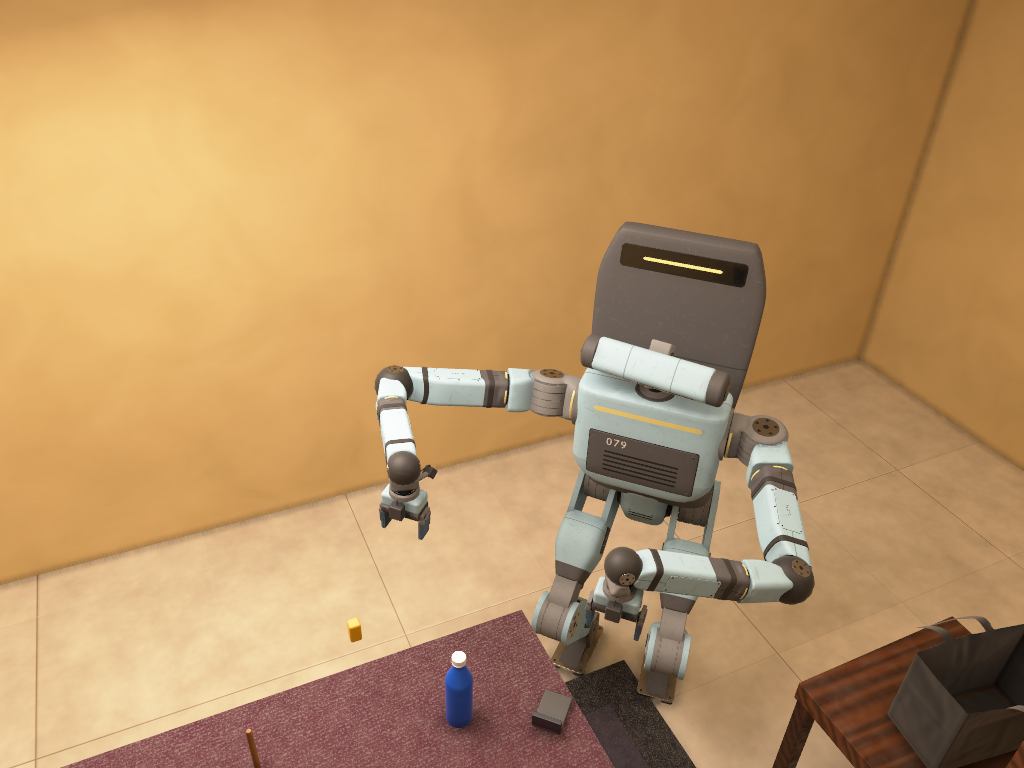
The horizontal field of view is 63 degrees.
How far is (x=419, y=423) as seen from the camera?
3578 millimetres

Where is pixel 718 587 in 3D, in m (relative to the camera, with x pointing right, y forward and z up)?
(0.423, 1.700, -0.417)

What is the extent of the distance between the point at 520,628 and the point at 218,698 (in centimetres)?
124.4

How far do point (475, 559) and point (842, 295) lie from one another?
241.6 cm

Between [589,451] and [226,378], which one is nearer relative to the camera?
[589,451]

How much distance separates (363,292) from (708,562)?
6.069 ft

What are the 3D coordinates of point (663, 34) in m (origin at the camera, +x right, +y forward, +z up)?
(0.562, 3.081, 1.296)

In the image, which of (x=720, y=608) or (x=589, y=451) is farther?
(x=720, y=608)

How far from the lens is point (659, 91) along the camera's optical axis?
10.513 feet

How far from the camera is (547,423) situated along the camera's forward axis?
3.907 m

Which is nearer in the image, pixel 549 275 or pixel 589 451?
pixel 589 451

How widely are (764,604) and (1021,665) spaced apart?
102.0 centimetres

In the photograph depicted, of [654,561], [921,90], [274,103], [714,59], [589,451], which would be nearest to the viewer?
[654,561]

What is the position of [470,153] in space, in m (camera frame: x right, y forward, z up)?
(-0.150, 3.008, 0.835)

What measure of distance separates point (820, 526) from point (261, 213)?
8.434 feet

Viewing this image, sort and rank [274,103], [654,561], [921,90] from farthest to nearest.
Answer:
[921,90], [274,103], [654,561]

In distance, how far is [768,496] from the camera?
192.5cm

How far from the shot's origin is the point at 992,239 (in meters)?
3.784

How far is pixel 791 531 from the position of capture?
185.1 centimetres

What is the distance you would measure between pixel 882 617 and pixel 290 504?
2398mm

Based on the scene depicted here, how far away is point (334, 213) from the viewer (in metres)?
2.910

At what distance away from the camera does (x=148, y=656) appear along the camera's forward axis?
2894 mm

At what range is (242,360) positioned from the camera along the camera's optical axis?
3062 millimetres
